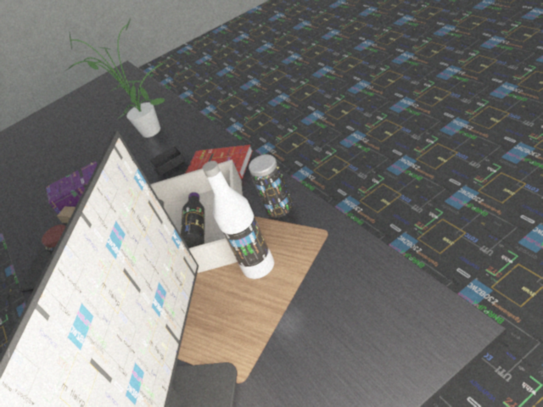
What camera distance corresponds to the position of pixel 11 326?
244.8cm

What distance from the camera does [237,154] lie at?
4.903ft

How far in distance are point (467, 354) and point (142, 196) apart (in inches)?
24.74

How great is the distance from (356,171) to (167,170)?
3.903ft

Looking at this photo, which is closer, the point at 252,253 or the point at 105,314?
the point at 105,314

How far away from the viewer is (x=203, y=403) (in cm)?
95.9

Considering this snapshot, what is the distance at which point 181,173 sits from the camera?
1.550 metres

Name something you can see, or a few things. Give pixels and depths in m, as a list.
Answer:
- jar [271, 186]: 1.208 m
- bottle [238, 225]: 1.049 m

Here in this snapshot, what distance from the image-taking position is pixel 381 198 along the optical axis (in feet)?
7.647

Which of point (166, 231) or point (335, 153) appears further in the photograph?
point (335, 153)

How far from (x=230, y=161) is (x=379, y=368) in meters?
0.688

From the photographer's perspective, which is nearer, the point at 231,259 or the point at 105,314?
the point at 105,314

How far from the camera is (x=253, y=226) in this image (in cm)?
107.7

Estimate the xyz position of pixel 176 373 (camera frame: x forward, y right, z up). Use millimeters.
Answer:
(1024, -189, -337)

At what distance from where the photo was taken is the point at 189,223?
49.85 inches

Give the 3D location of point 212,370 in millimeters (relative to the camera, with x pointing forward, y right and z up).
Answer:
(1004, -115, -324)

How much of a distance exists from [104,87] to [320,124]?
3.973 ft

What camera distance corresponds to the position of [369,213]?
2.288 metres
